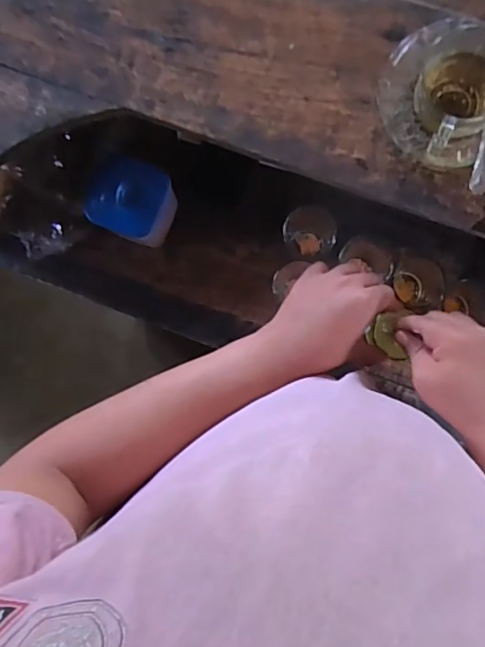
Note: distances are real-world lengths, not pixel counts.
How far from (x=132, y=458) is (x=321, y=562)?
22.3 cm

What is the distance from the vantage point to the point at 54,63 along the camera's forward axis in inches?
22.03

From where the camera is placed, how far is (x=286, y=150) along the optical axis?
20.57 inches

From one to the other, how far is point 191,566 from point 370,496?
122 mm

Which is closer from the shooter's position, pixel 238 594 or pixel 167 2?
pixel 238 594

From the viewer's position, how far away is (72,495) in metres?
0.413

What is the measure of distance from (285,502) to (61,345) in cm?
134.8

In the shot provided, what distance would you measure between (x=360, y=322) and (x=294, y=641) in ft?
1.076

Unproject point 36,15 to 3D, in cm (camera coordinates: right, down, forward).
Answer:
(-22.4, -33.5, 56.1)

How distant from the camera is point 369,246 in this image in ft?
2.103

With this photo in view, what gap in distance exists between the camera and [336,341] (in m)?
0.486

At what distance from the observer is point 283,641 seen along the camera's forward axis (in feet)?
0.688

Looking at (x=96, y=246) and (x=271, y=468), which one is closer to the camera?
(x=271, y=468)

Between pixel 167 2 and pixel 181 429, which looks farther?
pixel 167 2

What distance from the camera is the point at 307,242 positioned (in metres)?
0.652

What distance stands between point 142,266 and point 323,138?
28.9 cm

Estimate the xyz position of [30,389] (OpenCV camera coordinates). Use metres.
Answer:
(-0.628, 0.196, 1.523)

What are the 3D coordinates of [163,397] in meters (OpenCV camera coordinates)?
(-0.070, 0.066, 0.453)

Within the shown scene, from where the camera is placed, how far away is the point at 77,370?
1.520 metres

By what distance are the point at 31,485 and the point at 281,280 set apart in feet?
1.082

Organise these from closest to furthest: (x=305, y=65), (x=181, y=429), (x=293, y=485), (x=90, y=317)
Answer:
(x=293, y=485)
(x=181, y=429)
(x=305, y=65)
(x=90, y=317)

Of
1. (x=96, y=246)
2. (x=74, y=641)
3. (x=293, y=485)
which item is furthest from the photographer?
(x=96, y=246)

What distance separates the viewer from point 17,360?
1.544 metres
